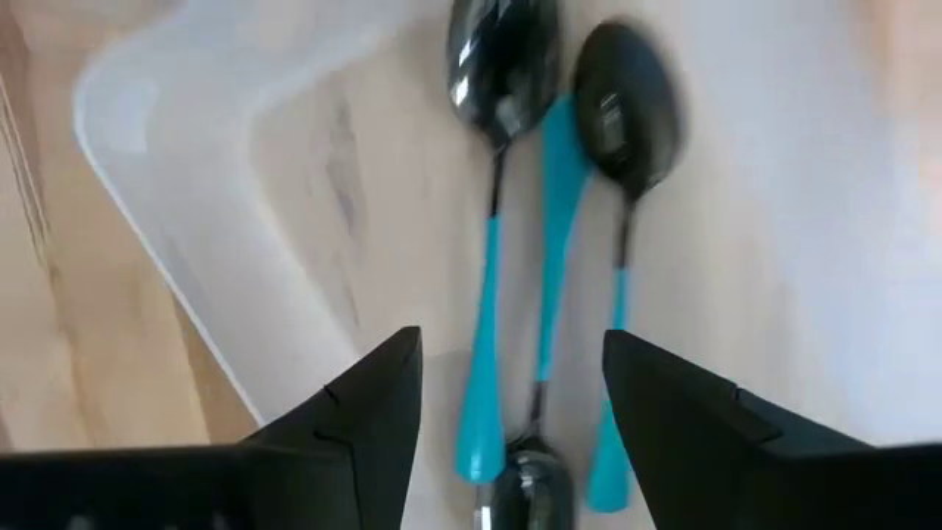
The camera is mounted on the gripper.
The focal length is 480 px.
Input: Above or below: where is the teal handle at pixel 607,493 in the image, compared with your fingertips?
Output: below
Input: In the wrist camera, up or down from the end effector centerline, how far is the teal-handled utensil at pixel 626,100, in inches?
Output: 2.0in up
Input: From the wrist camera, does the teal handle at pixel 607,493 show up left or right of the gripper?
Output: right
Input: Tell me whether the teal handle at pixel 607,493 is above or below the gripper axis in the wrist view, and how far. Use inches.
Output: 4.2in down
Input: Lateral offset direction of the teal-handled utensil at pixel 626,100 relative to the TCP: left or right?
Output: right
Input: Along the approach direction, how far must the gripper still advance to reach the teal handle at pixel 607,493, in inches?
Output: 2.3in
